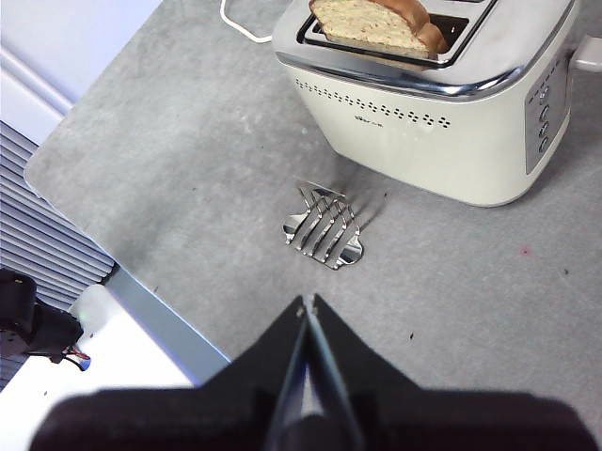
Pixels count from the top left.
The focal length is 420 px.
- TCP to the rack at (324, 227) along tool axis: 369 mm
- the rack at (324, 227) side-to-side offset: 19 mm right
